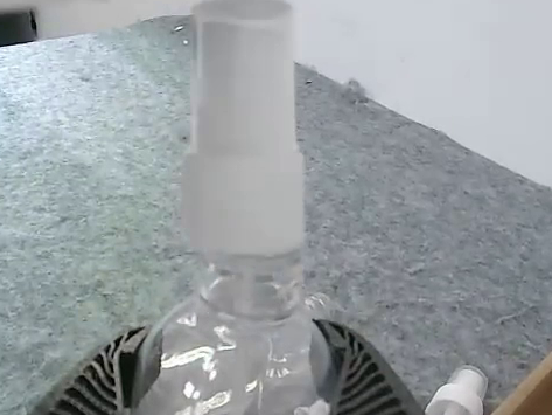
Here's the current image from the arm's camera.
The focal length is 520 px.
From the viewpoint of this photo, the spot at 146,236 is 30.9 centimeters away.
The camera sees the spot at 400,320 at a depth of 28.8 centimeters.
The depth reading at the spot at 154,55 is 48.8 centimeters.
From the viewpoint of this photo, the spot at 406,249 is 33.6 centimeters away.
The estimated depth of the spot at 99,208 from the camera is 32.3 centimeters.
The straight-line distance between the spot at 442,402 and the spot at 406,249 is 11.1 centimeters.
